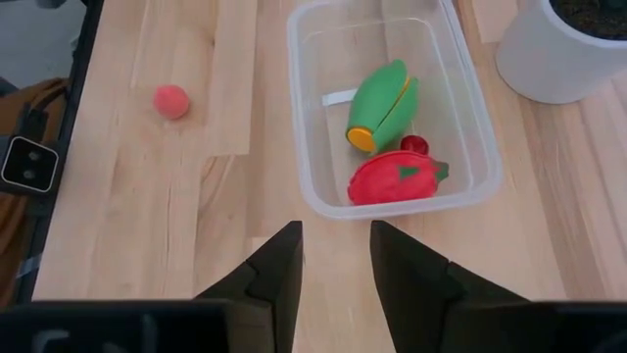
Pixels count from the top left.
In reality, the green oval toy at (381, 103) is 5.0 cm wide.
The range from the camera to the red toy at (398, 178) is 22.8 cm.
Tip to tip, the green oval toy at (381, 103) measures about 7.8 cm.
